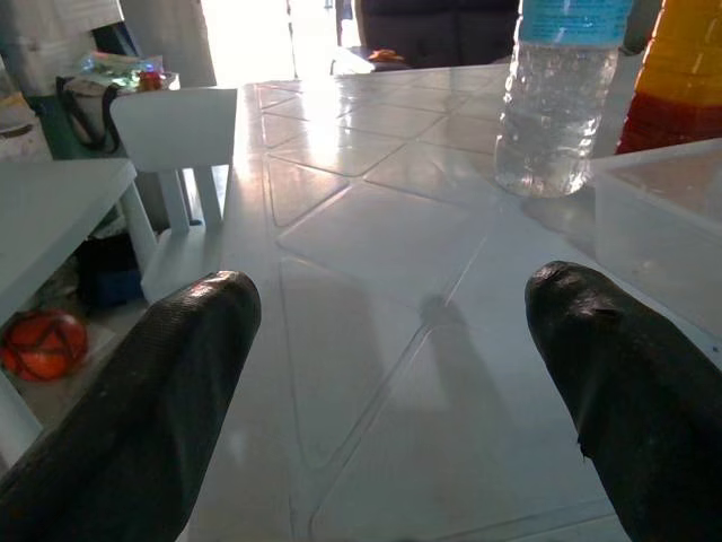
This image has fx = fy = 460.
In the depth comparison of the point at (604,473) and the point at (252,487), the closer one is the point at (604,473).
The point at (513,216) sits 11.5 in from the camera.
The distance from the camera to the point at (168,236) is 43.8 in.
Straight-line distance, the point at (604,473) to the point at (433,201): 9.9 in.
